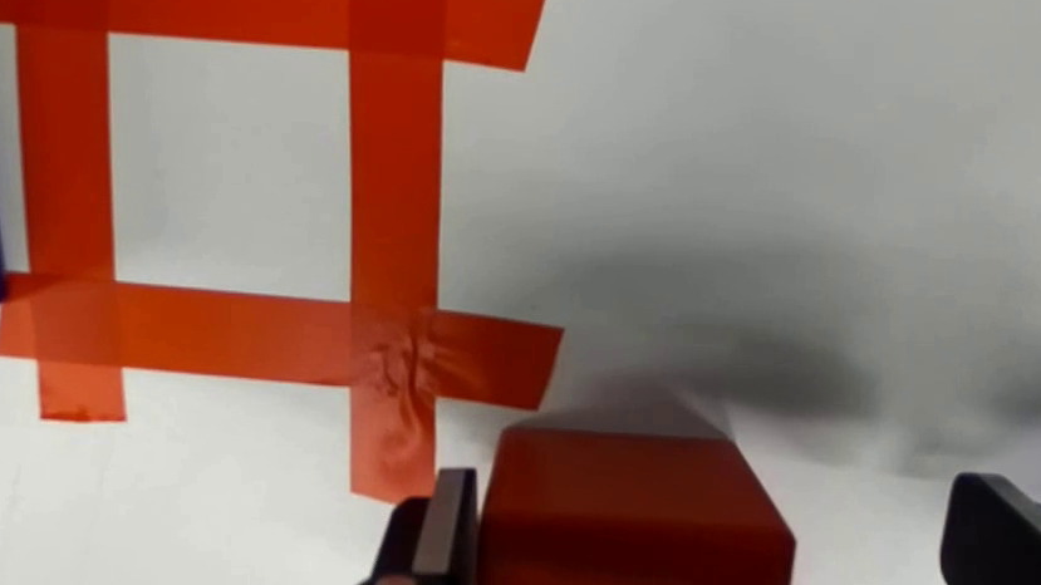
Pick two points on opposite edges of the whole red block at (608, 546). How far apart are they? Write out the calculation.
Physical span: about 5.0 cm
Opposite edges: (480, 530), (793, 569)
Apparent span = sqrt((793 - 480)^2 + (569 - 530)^2) = 315 px
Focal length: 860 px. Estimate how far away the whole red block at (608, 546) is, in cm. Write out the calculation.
Depth = focal length * physical span / apparent span = 860 * 5.0 / 315 = 13.7 cm
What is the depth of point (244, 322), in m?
0.178
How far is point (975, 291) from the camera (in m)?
0.171
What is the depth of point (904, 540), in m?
0.185
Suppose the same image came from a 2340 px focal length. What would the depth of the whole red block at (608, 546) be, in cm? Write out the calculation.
Depth = focal length * physical span / apparent span = 2340 * 5.0 / 315 = 37.1 cm
